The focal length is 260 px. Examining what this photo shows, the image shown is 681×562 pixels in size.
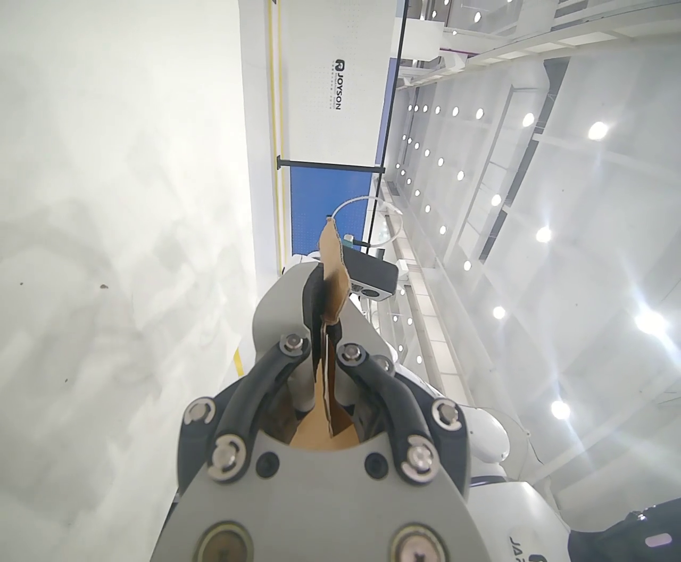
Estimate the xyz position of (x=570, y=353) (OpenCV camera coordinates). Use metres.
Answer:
(3.564, 0.978, 3.487)

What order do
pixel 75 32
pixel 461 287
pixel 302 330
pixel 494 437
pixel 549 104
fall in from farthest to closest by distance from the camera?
pixel 461 287
pixel 549 104
pixel 494 437
pixel 75 32
pixel 302 330

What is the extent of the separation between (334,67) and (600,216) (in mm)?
3946

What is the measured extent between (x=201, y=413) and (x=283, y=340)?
0.107 ft

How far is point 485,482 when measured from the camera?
1.432 ft

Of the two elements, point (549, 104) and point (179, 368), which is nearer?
point (179, 368)

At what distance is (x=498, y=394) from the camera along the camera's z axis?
4554 millimetres

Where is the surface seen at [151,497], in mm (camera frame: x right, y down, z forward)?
(-197, 240, 268)

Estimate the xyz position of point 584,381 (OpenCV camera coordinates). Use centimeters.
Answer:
(360.4, 132.6, 327.4)

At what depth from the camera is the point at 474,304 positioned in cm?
531.3

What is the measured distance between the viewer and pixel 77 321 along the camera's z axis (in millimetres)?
175

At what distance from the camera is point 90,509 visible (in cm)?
17.7

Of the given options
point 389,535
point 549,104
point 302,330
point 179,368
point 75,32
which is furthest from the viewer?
point 549,104

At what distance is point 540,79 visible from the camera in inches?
155.41

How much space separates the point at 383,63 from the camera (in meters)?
2.10

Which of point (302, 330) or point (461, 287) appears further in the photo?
point (461, 287)

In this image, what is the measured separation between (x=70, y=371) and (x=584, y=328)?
196.18 inches

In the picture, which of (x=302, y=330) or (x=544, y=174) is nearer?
(x=302, y=330)

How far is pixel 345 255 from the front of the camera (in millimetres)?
231

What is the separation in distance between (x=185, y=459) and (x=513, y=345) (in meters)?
5.58

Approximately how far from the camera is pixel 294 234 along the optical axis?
320.7 centimetres

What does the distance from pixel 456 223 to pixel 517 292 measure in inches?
84.61

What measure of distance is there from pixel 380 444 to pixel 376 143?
2.86 metres
